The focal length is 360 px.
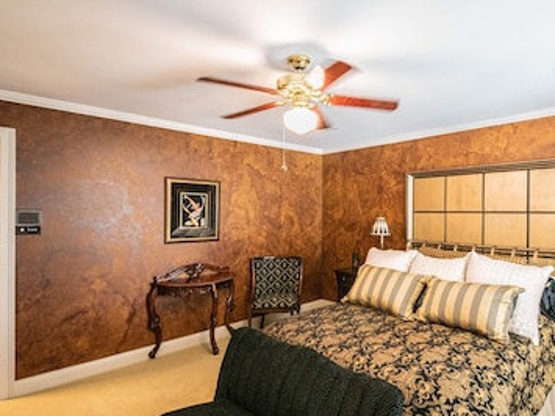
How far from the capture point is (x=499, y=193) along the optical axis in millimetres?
3335

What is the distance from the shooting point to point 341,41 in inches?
80.8

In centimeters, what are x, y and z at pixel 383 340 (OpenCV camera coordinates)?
(70, 85, 219)

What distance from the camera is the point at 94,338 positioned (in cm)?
367

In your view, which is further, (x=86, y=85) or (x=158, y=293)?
(x=158, y=293)

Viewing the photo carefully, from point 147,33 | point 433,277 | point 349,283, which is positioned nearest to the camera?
point 147,33

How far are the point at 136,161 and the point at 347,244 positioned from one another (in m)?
2.77

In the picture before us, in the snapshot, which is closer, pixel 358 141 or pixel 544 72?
pixel 544 72

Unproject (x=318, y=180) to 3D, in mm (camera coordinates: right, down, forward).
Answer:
(662, -385, 5329)

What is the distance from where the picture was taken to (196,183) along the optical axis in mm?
4306

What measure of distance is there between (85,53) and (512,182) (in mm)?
3607

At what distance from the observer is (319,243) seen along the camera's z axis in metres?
5.35

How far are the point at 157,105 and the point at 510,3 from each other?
290cm

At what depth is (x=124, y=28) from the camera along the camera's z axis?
213 centimetres

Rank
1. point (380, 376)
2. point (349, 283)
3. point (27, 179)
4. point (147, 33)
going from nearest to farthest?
point (380, 376), point (147, 33), point (27, 179), point (349, 283)

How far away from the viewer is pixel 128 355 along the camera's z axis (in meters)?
3.84

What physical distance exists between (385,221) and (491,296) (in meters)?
2.13

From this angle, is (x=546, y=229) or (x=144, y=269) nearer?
(x=546, y=229)

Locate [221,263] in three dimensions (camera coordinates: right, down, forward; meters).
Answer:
(-0.62, 0.69, 4.50)

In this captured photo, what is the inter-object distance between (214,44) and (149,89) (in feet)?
3.65

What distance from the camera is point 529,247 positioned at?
3.10 metres

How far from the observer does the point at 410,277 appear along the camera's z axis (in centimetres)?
280

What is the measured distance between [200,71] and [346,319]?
2047 mm
